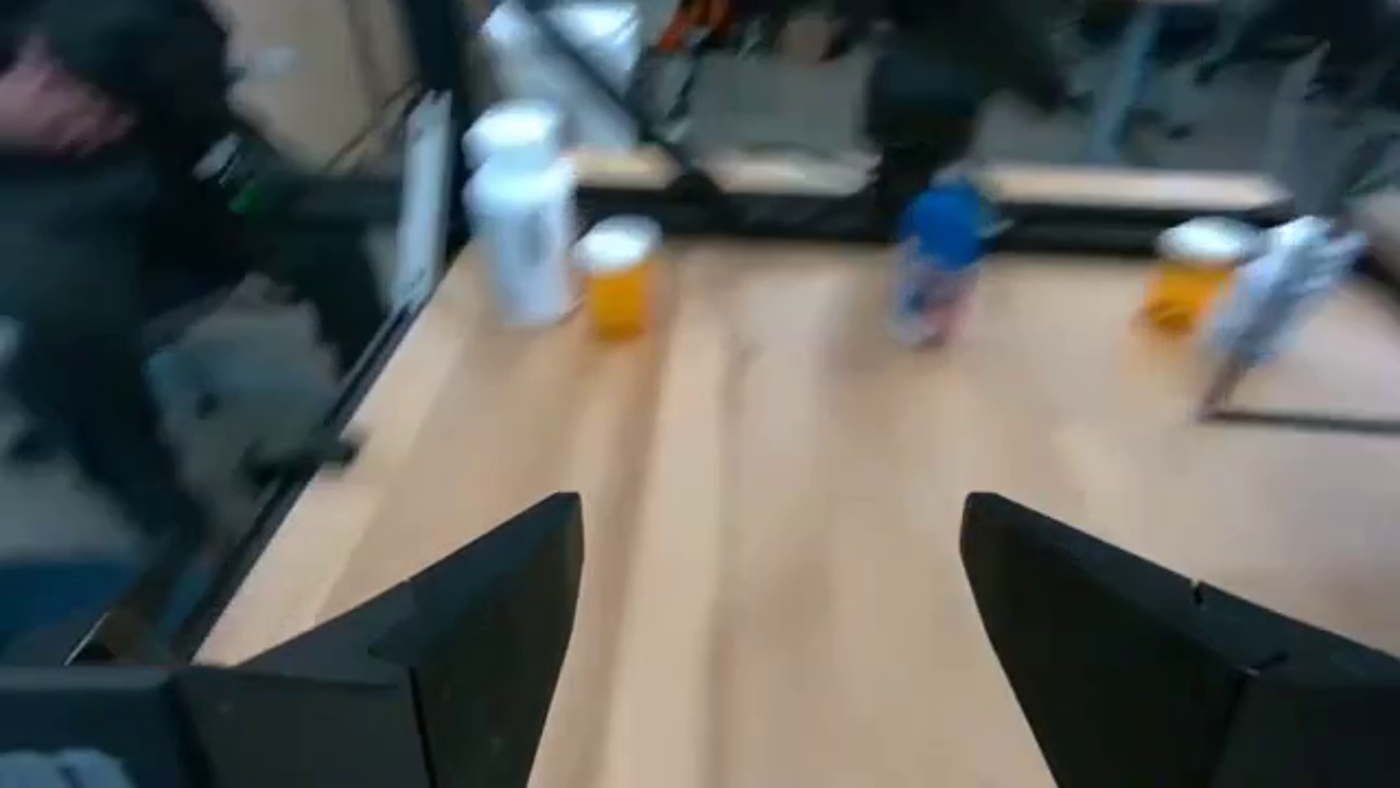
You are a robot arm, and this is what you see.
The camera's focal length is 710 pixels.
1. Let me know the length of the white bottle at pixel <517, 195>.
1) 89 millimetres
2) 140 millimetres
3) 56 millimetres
2)
